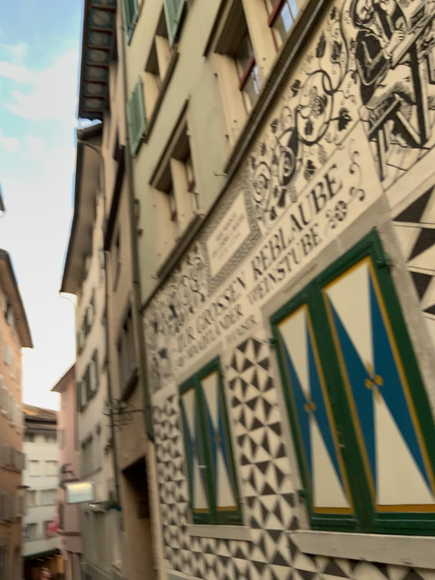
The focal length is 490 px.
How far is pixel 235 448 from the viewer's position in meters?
4.55

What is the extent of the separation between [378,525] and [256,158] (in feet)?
9.67

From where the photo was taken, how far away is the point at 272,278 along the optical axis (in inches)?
156

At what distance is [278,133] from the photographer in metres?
3.83

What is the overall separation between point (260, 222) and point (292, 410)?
1.58 metres

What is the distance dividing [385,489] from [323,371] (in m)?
0.81

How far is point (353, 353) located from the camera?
294cm

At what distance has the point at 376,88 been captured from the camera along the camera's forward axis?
8.94 ft

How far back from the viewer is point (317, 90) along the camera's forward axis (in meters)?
3.29

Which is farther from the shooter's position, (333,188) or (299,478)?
(299,478)

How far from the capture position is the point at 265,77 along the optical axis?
4.07 m

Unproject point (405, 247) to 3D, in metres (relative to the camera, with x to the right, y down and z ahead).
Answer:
(0.98, -0.22, 2.55)

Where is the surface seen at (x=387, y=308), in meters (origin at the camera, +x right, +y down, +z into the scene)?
(0.93, 0.11, 2.68)

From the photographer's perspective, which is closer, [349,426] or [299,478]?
[349,426]

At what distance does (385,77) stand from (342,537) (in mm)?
2722

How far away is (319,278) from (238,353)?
153cm

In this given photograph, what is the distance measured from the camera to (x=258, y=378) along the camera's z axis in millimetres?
4207

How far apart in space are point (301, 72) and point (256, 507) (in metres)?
3.51

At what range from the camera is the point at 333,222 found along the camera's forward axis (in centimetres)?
316

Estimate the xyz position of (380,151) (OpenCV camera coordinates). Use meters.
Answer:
(0.90, -0.75, 2.70)
